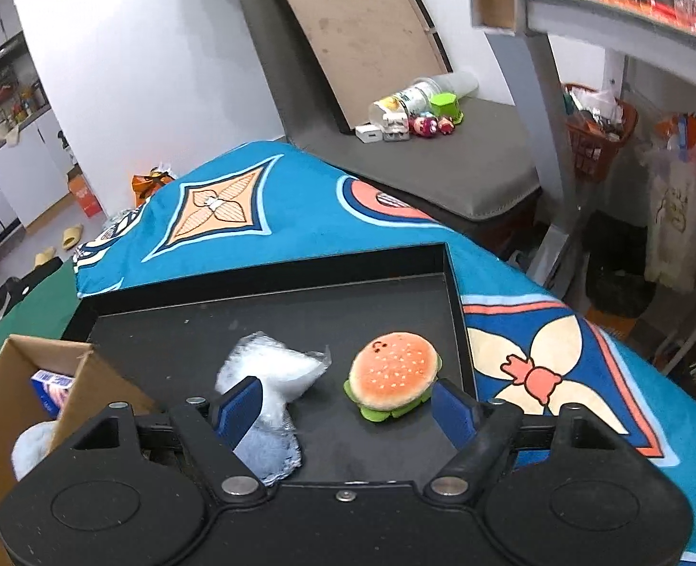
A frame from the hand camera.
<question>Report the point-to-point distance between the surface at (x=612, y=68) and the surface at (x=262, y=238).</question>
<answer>0.634 metres.</answer>
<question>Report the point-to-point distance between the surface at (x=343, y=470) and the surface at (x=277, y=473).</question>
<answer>0.042 metres.</answer>
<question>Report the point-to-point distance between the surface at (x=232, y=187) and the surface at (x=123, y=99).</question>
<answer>1.087 metres.</answer>
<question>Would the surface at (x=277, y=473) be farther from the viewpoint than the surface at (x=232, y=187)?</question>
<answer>No.</answer>
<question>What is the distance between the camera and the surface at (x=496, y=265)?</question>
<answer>0.290 metres.</answer>
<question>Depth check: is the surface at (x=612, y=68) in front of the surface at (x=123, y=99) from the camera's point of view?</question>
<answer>Yes.</answer>
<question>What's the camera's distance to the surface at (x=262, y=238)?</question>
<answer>0.388 metres.</answer>
